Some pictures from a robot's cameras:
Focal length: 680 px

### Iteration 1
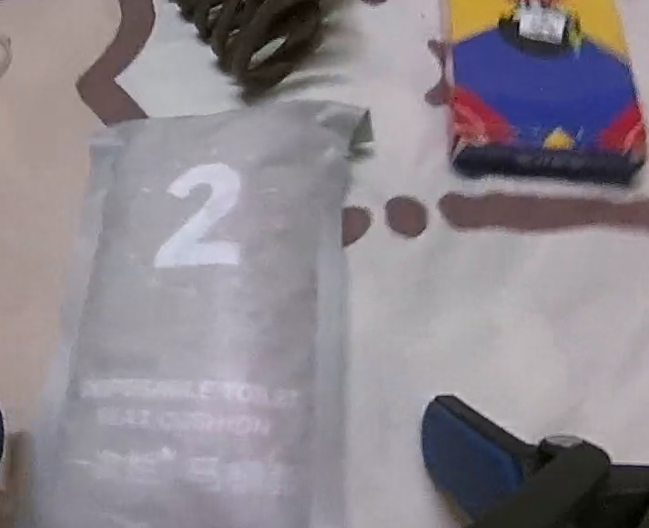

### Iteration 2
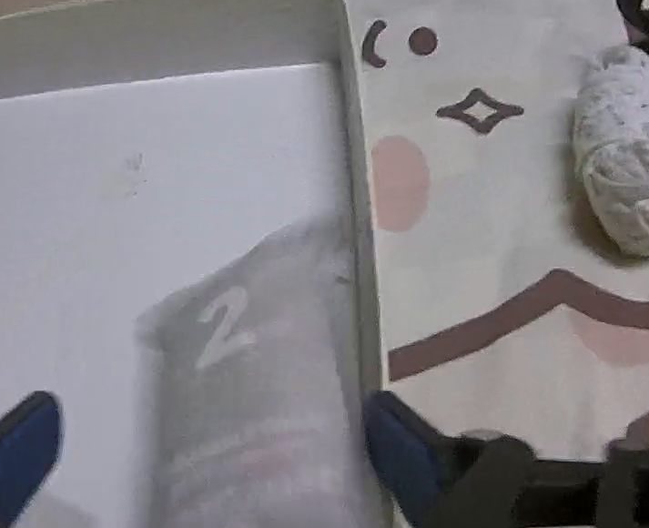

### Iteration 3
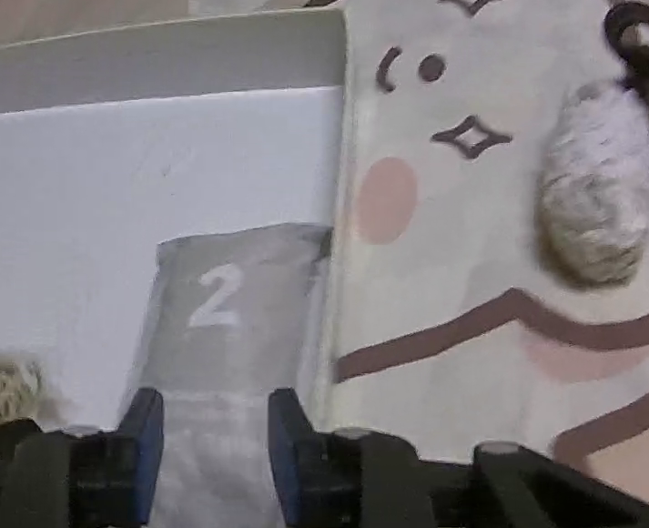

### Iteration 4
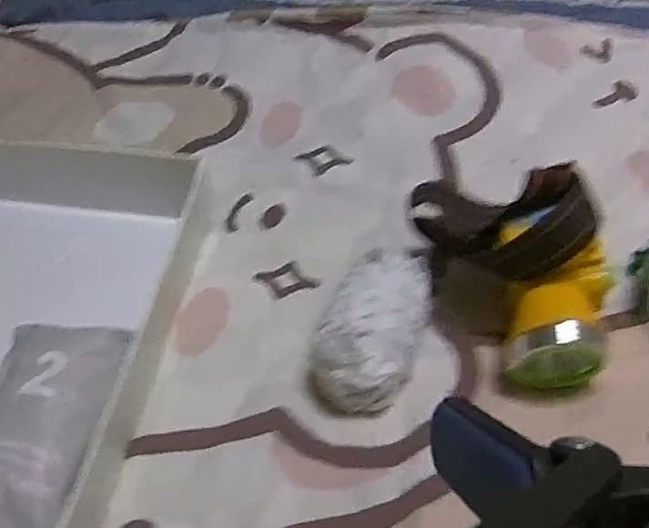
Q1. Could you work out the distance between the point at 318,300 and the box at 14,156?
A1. 222 mm

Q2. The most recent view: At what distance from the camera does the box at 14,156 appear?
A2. 410 mm

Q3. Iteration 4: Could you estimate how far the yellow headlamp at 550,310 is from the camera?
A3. 303 mm

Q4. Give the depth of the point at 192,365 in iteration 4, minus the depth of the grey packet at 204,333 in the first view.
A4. 190 mm

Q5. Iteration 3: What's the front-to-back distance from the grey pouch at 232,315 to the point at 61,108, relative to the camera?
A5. 120 mm

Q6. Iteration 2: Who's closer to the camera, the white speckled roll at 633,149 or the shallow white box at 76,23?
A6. the white speckled roll

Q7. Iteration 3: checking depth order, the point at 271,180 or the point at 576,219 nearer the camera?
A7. the point at 576,219

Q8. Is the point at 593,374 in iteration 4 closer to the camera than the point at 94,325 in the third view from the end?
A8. no

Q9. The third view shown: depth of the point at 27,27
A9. 443 mm

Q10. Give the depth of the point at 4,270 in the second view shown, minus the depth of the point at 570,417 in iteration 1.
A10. 104 mm

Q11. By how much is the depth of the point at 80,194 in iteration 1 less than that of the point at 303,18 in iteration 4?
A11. 336 mm

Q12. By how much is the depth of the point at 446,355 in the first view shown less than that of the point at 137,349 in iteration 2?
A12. 71 mm

